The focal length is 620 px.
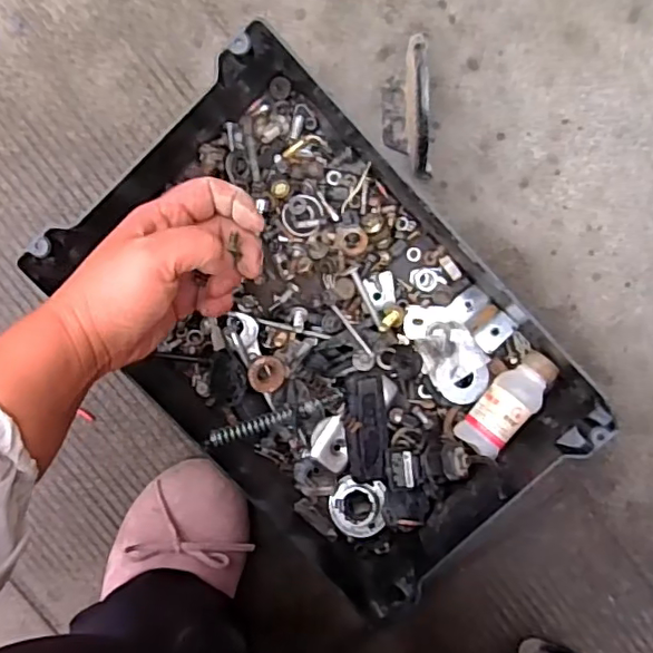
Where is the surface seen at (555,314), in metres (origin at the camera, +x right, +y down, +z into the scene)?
(0.173, -0.009, 0.471)

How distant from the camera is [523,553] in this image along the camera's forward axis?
0.49m

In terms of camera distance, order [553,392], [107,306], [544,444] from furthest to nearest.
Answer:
[553,392] → [544,444] → [107,306]

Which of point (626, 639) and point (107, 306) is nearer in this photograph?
point (107, 306)

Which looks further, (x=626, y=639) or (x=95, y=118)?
(x=626, y=639)

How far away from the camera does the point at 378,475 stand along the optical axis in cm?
44.4

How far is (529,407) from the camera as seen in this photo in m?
0.43

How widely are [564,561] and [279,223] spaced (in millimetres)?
345

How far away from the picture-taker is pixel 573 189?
459 mm

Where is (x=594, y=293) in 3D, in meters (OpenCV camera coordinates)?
(0.200, -0.025, 0.467)

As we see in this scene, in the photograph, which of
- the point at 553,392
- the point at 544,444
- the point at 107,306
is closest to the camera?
the point at 107,306

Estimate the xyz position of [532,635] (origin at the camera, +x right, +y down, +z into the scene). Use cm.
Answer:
(16.5, 24.8, 50.1)

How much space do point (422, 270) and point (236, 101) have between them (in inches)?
6.98

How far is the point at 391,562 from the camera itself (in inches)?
18.34

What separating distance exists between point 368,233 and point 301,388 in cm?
11.9

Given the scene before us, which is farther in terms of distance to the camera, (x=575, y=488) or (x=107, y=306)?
(x=575, y=488)

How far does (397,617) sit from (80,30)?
19.77 inches

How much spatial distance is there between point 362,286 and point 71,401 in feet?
0.69

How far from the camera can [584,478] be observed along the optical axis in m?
0.48

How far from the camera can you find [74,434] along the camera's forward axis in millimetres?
484

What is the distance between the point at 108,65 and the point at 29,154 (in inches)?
3.42

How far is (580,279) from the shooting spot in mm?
467

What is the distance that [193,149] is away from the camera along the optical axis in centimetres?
42.7
